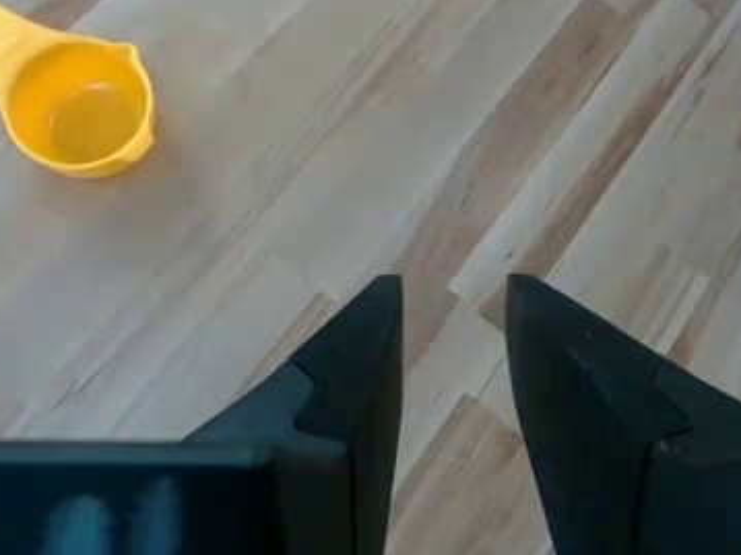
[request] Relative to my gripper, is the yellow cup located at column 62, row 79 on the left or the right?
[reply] My answer: left.
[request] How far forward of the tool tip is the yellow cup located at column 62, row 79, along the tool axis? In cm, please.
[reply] About 26.6 cm, forward only.
